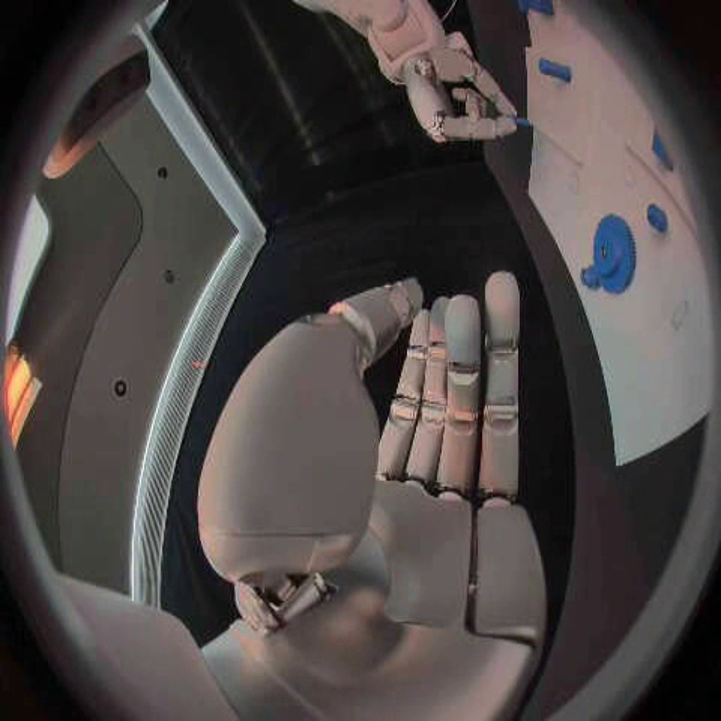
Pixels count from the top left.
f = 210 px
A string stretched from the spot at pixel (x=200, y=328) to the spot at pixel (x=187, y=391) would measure 0.315m.
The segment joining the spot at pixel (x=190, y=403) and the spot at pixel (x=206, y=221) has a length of 1.085m.
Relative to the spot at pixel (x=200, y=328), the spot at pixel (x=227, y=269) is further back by 0.206m.
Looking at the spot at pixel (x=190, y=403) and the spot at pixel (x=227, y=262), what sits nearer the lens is the spot at pixel (x=190, y=403).
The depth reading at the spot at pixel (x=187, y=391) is 0.819m.
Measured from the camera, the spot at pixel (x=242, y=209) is 1.237m away.
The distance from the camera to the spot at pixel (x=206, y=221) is 1.115m.
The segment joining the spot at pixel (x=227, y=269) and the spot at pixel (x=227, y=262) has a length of 0.071m.
